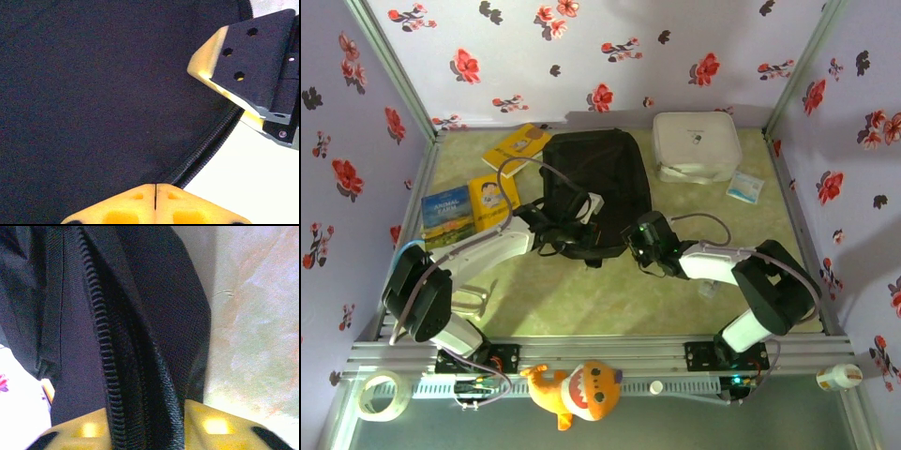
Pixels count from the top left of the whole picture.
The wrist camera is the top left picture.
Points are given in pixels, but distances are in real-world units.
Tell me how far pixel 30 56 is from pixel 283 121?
15.4cm

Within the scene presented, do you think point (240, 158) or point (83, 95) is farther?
point (240, 158)

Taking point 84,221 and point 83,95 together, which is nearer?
point 84,221

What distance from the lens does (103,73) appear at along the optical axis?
0.160 m

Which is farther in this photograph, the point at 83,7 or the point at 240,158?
the point at 240,158

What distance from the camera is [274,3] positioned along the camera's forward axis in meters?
0.260

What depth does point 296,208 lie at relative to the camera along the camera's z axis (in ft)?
0.813

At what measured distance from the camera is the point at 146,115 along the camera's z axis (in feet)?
0.557

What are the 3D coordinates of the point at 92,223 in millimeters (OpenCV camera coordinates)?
(-15, 30, 64)

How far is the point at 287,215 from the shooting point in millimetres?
244

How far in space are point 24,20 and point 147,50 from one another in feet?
0.266

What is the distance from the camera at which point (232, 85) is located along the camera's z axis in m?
0.132

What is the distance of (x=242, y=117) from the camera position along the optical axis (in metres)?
0.176

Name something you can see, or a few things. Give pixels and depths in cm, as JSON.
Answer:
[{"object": "bag", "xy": [80, 82], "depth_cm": 15.8}]

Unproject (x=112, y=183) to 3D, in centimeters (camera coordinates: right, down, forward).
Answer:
(-2.5, 4.9, 16.7)

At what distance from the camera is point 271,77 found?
4.87 inches

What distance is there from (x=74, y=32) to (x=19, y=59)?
0.126 feet

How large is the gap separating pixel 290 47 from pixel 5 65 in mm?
168
